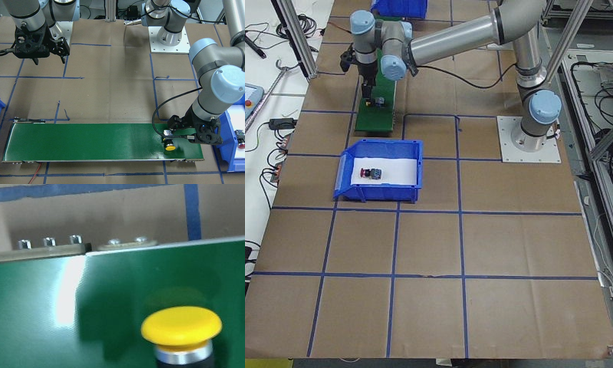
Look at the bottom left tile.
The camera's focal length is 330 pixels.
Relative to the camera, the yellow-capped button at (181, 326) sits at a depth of 16.9 centimetres.
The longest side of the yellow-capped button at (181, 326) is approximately 4.3 centimetres.
